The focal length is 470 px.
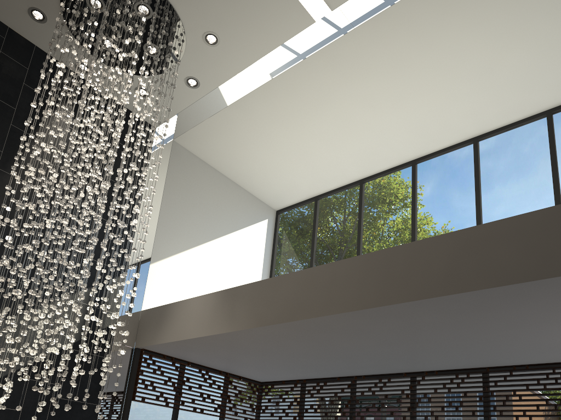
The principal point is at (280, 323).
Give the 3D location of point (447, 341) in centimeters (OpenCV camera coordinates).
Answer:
(158, 17, 446)

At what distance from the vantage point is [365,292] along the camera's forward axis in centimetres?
386

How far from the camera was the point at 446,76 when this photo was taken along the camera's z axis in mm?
5382

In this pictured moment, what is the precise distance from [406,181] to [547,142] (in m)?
1.81

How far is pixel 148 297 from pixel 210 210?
1874 mm

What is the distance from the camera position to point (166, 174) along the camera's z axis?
21.9 ft

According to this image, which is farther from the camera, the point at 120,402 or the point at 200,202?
the point at 200,202

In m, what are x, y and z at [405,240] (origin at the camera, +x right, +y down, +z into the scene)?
(1.73, -1.15, 6.54)

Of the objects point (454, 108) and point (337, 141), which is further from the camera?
point (337, 141)

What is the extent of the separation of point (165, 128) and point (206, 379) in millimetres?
3587

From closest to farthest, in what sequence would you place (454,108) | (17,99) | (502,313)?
(502,313) → (17,99) → (454,108)

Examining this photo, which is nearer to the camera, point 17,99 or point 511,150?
point 17,99

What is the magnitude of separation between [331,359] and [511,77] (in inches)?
149

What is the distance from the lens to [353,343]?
15.9 ft

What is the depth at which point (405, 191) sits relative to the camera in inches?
267

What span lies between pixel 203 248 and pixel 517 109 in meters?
4.49

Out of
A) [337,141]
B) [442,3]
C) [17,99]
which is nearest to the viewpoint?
[442,3]

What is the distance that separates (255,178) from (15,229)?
4.51 meters

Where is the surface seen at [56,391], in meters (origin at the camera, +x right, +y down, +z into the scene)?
(-2.44, 0.75, 5.14)

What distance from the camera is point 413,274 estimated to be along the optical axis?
3.61 meters

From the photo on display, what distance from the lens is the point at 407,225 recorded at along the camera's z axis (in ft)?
21.6

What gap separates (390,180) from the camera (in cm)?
702

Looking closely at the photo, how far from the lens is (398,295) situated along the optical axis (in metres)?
3.65
